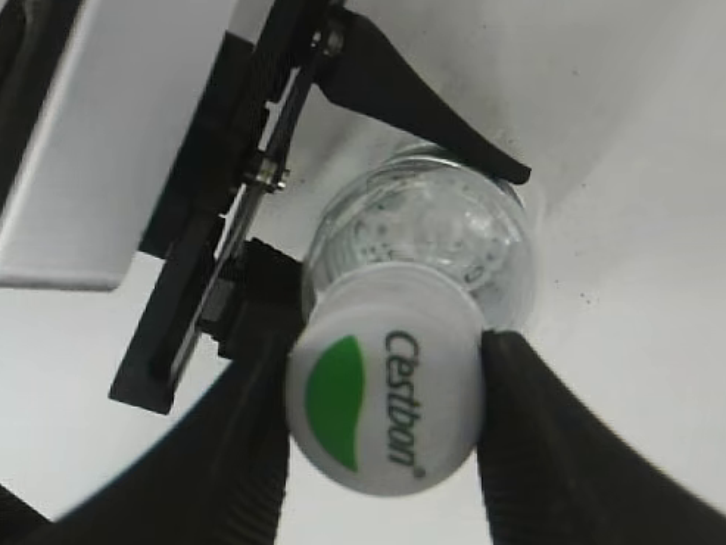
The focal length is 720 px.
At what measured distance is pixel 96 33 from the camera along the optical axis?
0.105 metres

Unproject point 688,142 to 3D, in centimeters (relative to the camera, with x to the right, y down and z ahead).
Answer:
(11.7, -4.7, 25.4)

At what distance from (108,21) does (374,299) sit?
5.6 centimetres

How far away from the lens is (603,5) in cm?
24.9

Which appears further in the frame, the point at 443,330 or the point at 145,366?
the point at 145,366

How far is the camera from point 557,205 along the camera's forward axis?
268 millimetres

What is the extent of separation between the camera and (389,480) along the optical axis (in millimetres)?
102

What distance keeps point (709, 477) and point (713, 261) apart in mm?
86

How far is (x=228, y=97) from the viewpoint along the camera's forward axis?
175 mm

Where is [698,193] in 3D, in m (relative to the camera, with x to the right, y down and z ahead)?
(0.122, -0.029, 0.258)

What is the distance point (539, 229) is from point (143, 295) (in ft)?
0.541

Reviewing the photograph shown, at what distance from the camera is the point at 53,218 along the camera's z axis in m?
0.115

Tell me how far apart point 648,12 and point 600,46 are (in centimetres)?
1.9

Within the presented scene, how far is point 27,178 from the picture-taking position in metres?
0.110

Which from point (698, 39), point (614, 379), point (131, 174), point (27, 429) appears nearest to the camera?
point (131, 174)

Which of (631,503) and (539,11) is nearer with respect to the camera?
(631,503)

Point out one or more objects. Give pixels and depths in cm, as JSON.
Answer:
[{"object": "cap", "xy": [383, 408], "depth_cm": 9.9}]

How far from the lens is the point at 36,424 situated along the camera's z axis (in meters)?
0.333
